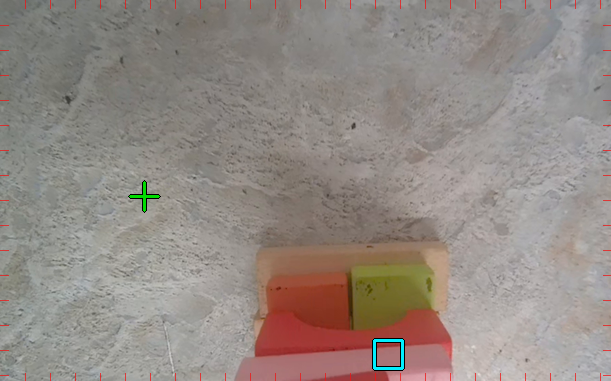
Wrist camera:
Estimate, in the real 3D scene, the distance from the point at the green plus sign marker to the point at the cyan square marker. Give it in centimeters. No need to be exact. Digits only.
12
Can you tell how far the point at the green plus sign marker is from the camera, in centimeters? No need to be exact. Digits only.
19
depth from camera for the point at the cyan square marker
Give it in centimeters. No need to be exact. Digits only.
12
